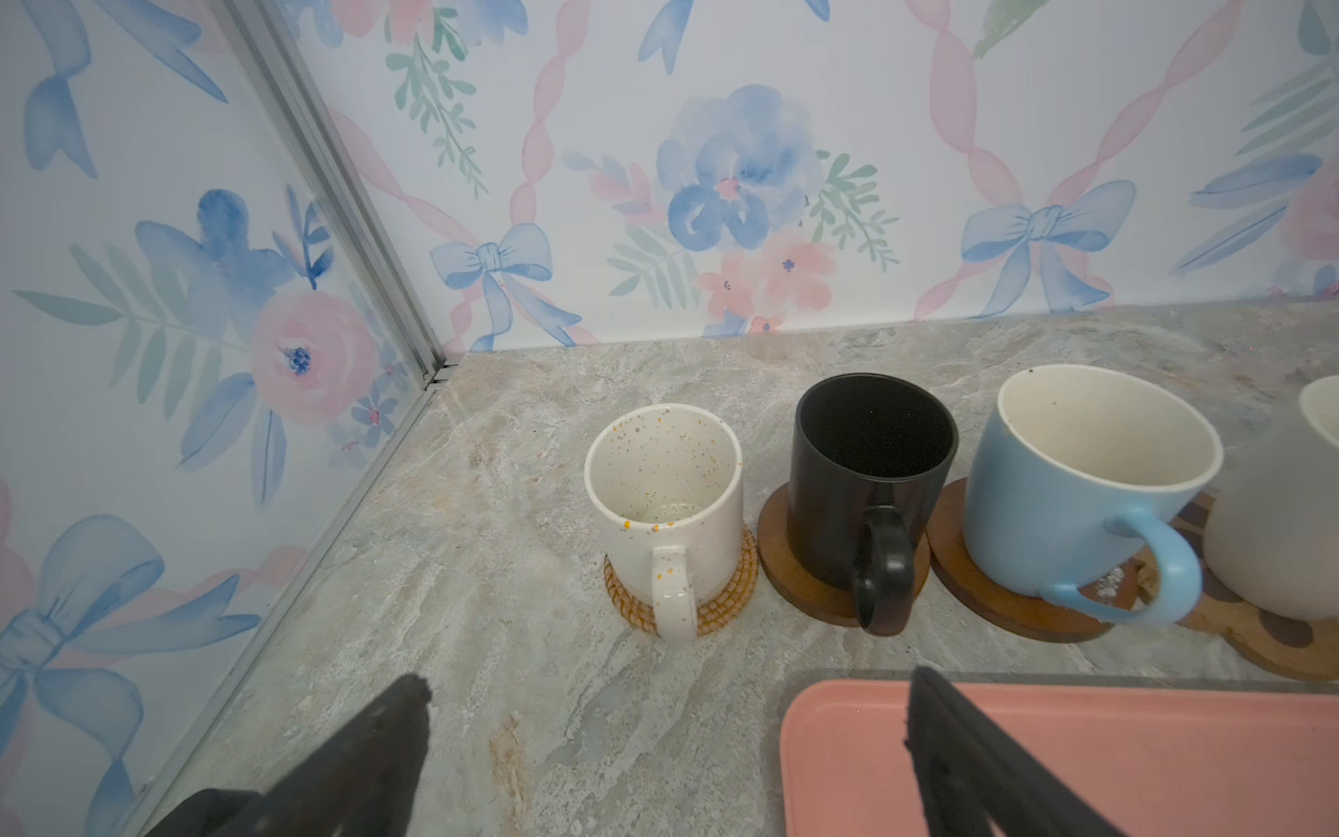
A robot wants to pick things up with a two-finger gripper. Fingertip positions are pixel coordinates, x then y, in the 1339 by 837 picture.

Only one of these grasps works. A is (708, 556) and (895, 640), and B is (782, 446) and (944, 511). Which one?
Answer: B

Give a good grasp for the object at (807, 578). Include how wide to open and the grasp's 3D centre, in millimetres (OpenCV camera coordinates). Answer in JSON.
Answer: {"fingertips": [[781, 467], [956, 500]], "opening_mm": 90, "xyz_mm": [112, 30, 260]}

